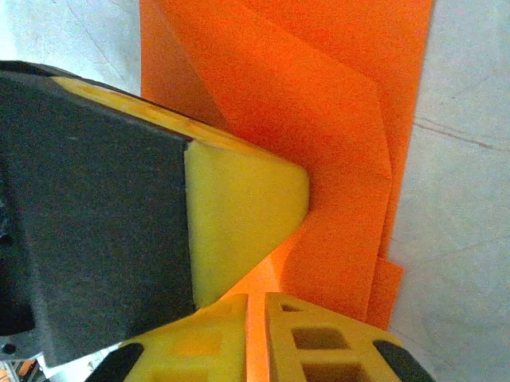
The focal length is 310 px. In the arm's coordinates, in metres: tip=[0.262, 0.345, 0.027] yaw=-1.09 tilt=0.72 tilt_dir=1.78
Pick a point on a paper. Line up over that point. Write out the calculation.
Paper: at (335, 119)
Spot straight below the gripper: (283, 289)
Error right in the image ≈ 0.017 m
Error up in the image ≈ 0.056 m
Image right, in the arm's axes = (cos(yaw), sin(yaw)) = (cos(-1.09), sin(-1.09)) = (0.462, -0.887)
Image up, in the arm's axes = (-sin(yaw), cos(yaw)) = (0.887, 0.462)
Move = error right × image right + error up × image up = 0.017 × (0.462, -0.887) + 0.056 × (0.887, 0.462) = (0.058, 0.011) m
Goal = tip + move = (0.262, 0.345) + (0.058, 0.011) = (0.320, 0.356) m
Distance to move = √(0.058² + 0.011²) = 0.059 m
Lined up before the move (within 0.02 m)? 0.059 ≥ 0.02, so no
